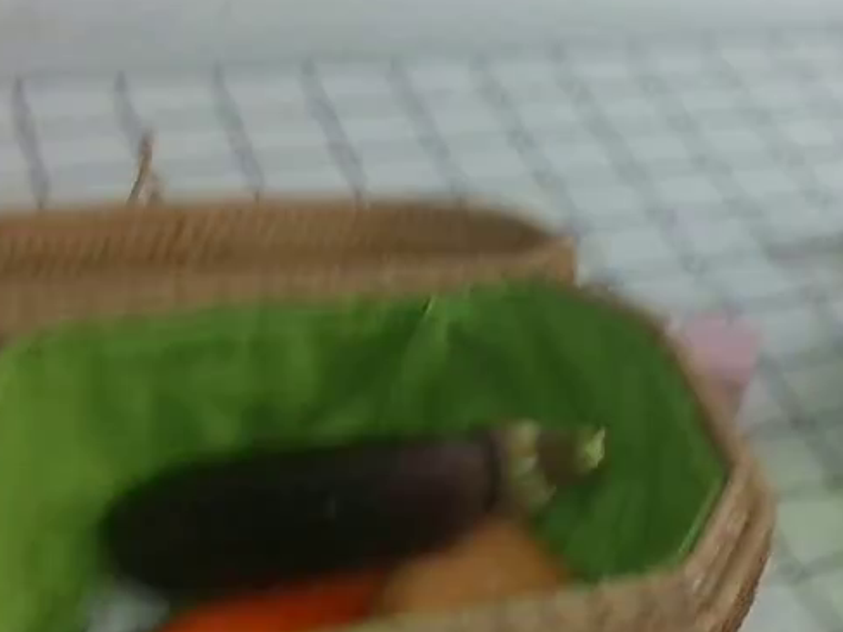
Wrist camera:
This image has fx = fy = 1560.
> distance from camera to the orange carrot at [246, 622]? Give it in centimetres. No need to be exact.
It's 52 cm away.
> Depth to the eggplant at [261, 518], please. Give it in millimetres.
About 510 mm from the camera.
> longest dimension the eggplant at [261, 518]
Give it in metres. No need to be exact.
Roughly 0.17 m at its longest.
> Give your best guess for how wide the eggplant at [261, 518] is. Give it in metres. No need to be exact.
Approximately 0.04 m.
